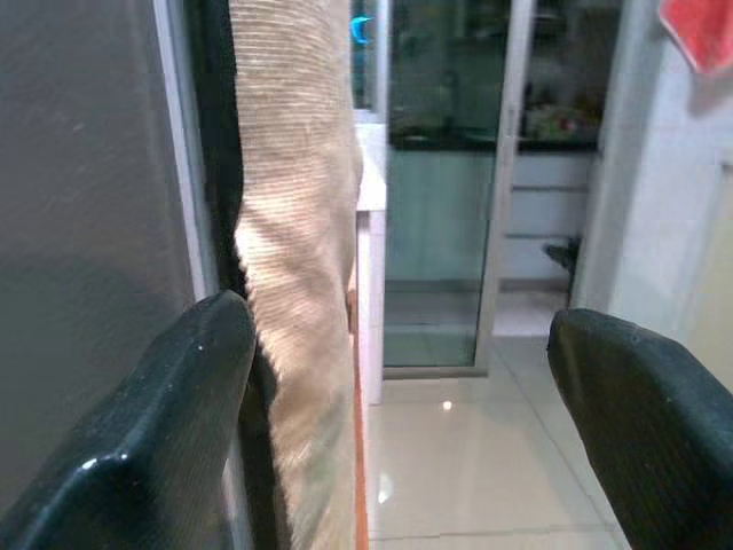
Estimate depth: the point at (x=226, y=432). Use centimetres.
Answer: The camera is 8.6cm from the point at (x=226, y=432).
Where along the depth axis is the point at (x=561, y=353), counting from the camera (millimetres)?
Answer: Roughly 97mm from the viewpoint.
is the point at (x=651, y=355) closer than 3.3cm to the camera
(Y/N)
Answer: N
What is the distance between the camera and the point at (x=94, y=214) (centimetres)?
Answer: I'd estimate 13.7cm.
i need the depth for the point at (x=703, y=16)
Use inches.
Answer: Approximately 40.2in.
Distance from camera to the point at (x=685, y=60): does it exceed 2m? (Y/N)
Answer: N
